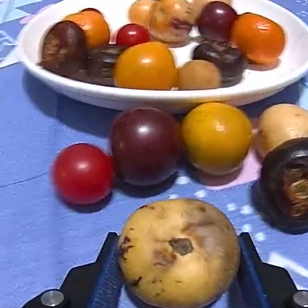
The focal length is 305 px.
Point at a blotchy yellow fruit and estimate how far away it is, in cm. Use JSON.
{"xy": [178, 253], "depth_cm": 9.7}
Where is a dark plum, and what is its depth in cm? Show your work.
Pixel: (145, 145)
Edge pixels: (138, 107), (154, 186)
Size in pixels = √((154 - 138)² + (186 - 107)²) = 81 px
Real size ≈ 3.9 cm
Distance from the camera = focal length · real size / size in pixels = 305 · 3.9 / 81 = 14.7 cm
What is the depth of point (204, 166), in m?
0.152
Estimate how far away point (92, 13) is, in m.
0.212
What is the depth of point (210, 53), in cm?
19.7
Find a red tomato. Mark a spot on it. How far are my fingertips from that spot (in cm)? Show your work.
Where the fingertips would meet: at (176, 245), depth ≈ 13.1 cm
Red tomato: at (82, 173), depth ≈ 13.6 cm
Ahead = object depth - fingertip depth = 13.6 - 13.1 = 0.5 cm
Right of the fingertips ≈ -4.3 cm
Down from the fingertips ≈ -3.2 cm
Distance = √(ahead² + right² + down²) = √(0.5² + (-4.3)² + (-3.2)²) = 5.4 cm
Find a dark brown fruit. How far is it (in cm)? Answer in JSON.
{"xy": [304, 183], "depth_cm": 13.0}
